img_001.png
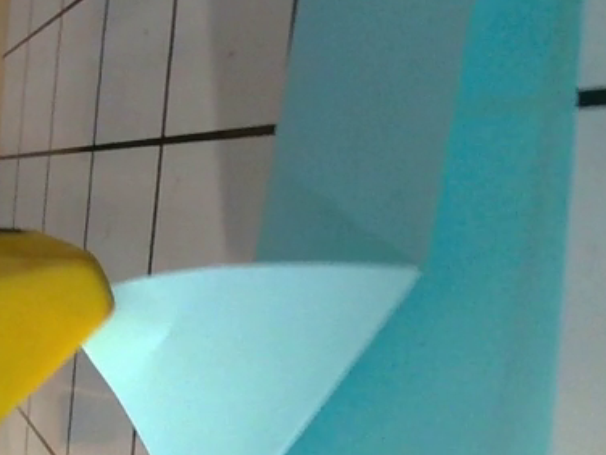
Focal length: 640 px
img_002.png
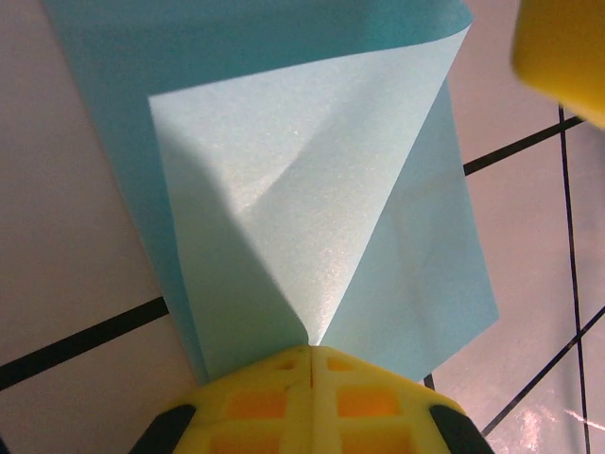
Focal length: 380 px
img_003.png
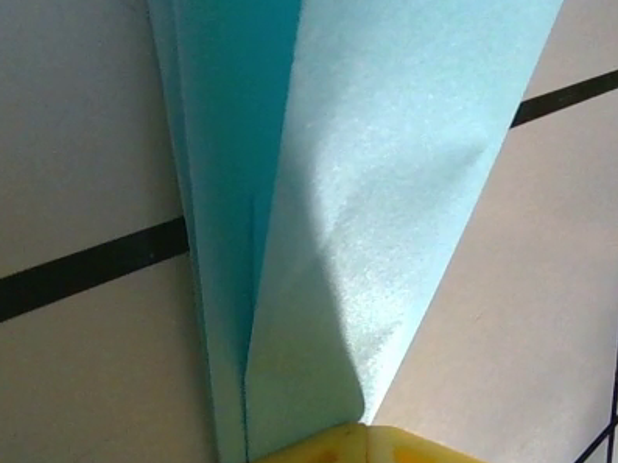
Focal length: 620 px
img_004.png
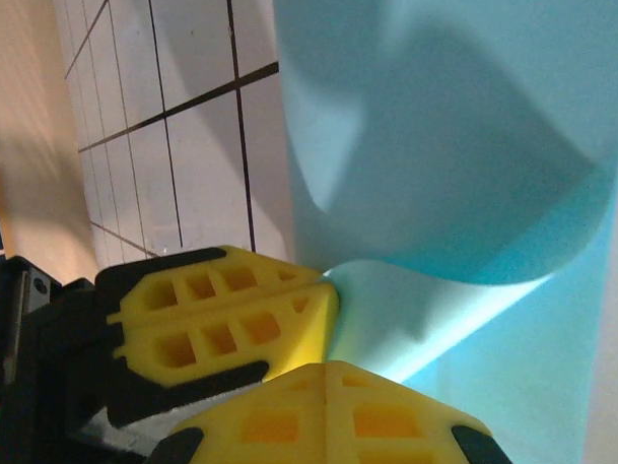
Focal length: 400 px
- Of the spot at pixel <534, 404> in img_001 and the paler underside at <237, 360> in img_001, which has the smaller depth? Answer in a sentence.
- From the camera's viewpoint, the closer of the spot at pixel <534, 404> in img_001 and the paler underside at <237, 360> in img_001 is the spot at pixel <534, 404> in img_001.
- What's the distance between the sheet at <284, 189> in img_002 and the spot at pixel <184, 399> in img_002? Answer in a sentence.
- The sheet at <284, 189> in img_002 and the spot at pixel <184, 399> in img_002 are 0.047 metres apart.
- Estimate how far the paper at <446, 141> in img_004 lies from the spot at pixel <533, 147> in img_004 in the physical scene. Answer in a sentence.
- The straight-line distance between the spot at pixel <533, 147> in img_004 and the paper at <446, 141> in img_004 is 0.020 metres.
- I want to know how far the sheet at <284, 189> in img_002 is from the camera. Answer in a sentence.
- From the lens, the sheet at <284, 189> in img_002 is about 0.086 metres away.
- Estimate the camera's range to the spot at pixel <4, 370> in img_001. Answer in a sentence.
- The distance between the camera and the spot at pixel <4, 370> in img_001 comes out to 0.131 metres.
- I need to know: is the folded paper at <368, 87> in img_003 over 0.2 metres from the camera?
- No
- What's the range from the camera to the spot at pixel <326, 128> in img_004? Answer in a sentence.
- The z-distance from the camera to the spot at pixel <326, 128> in img_004 is 0.126 metres.
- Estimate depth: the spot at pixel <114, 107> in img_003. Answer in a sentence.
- Measured from the camera, the spot at pixel <114, 107> in img_003 is 0.060 metres away.
